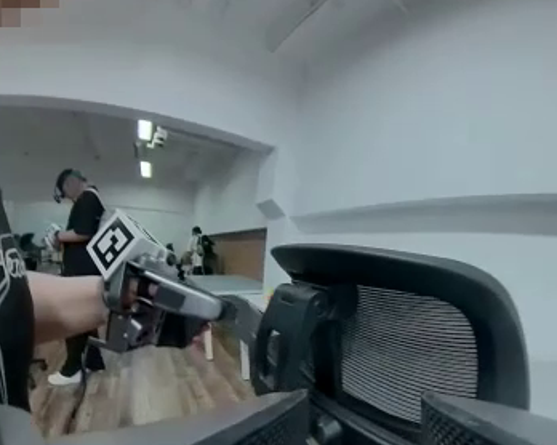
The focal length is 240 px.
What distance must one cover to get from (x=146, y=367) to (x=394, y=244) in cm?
245.1

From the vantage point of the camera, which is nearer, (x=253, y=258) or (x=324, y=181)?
(x=324, y=181)

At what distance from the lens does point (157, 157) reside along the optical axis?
5575 millimetres

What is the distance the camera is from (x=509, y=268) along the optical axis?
742 millimetres

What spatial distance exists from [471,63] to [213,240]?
4.743 meters

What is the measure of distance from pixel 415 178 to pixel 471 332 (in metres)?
1.271

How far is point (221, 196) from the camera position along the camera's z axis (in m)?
4.675

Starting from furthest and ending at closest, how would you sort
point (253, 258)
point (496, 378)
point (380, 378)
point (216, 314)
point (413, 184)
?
point (253, 258)
point (413, 184)
point (216, 314)
point (380, 378)
point (496, 378)

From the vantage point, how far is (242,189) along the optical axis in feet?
12.451

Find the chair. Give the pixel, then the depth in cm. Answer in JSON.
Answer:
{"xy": [404, 340], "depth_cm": 15.6}

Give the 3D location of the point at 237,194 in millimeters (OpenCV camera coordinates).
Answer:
(-630, -432, 3940)

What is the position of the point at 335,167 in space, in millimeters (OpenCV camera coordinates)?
(408, -425, 1807)

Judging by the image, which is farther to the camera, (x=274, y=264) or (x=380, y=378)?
(x=274, y=264)

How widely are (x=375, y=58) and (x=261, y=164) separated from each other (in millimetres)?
1442

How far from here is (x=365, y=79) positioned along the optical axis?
1.662 metres

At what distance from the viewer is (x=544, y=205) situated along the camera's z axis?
63.1 cm

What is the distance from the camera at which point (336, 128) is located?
186.2cm

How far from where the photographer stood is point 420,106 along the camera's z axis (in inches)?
47.95
